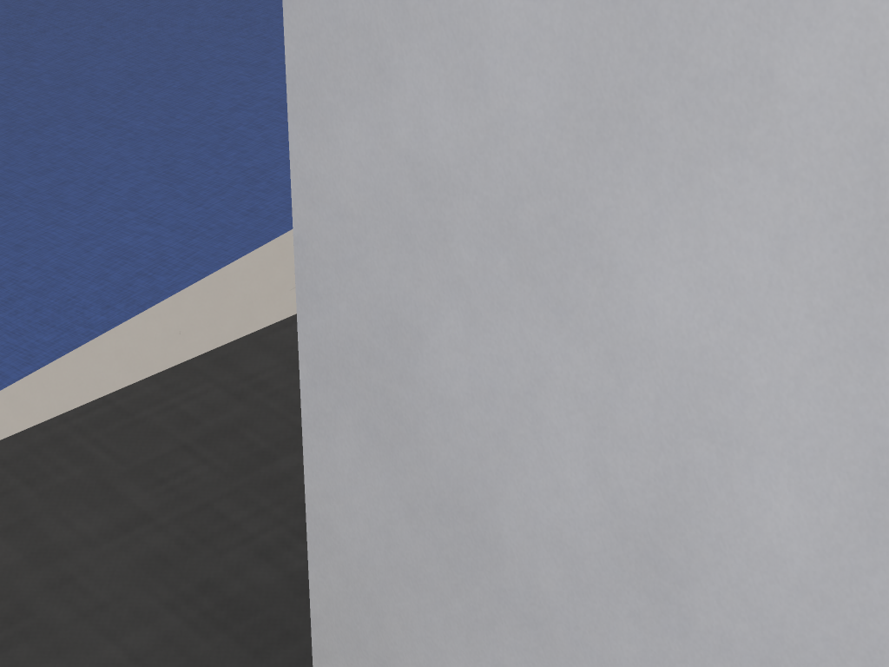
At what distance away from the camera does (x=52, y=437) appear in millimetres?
478

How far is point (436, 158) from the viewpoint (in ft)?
0.79

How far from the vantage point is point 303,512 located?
1.469 ft

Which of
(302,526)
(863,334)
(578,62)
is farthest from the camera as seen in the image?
(302,526)

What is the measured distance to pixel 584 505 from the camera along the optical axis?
0.23 metres

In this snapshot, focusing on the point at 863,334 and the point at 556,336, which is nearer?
the point at 863,334

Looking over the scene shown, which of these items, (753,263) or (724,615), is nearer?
(753,263)

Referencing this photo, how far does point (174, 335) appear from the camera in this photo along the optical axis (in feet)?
1.73

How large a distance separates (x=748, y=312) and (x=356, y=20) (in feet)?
0.27

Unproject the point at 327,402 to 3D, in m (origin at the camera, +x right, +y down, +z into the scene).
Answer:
(-0.020, 0.012, 0.291)

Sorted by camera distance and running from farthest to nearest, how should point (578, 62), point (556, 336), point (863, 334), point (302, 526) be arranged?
1. point (302, 526)
2. point (556, 336)
3. point (578, 62)
4. point (863, 334)

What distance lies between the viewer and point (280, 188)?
2.70 m

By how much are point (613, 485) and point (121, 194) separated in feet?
8.24

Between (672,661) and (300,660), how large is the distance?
0.601 feet

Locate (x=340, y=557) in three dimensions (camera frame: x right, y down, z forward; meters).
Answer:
(-0.018, 0.040, 0.305)

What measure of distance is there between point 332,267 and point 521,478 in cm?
5.1

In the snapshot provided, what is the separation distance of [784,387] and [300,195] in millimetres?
107

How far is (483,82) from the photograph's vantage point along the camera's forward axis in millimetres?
226

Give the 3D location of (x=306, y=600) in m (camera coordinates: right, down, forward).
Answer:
(-0.034, 0.065, 0.417)

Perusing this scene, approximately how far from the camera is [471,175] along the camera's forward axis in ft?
0.77

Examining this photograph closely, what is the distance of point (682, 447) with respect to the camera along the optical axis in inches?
8.40

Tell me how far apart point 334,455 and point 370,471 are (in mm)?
12
